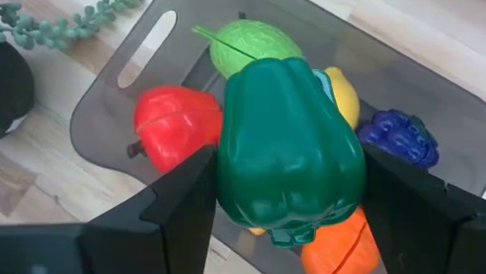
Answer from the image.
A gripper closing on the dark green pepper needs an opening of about 40 millimetres.
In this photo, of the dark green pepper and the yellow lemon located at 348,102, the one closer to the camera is the dark green pepper.
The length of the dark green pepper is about 58 millimetres.
